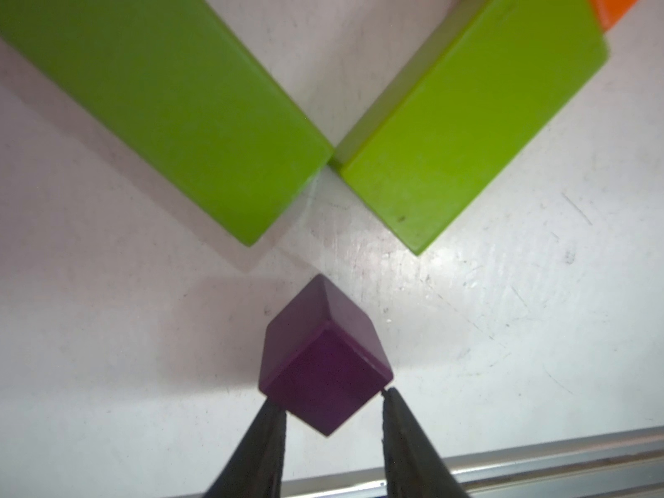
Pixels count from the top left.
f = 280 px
**Gripper needs to face the purple cube at pixel <324, 357>. What's the shift across and up/down?
a. left by 0.2 cm, then up by 2.6 cm
b. left by 0.2 cm, then down by 2.6 cm**
a

